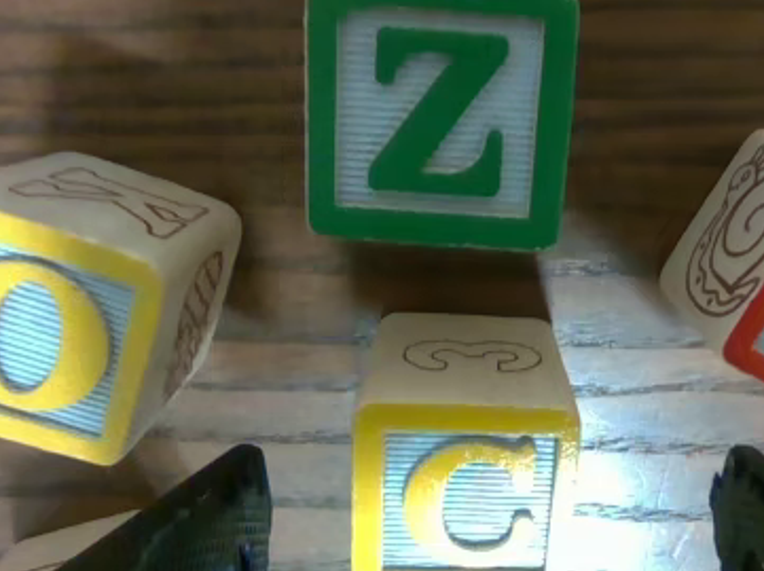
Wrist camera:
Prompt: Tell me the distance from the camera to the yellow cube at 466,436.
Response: 3.4 in.

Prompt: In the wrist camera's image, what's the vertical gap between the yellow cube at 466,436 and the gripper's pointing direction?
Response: Up 0.5 in.

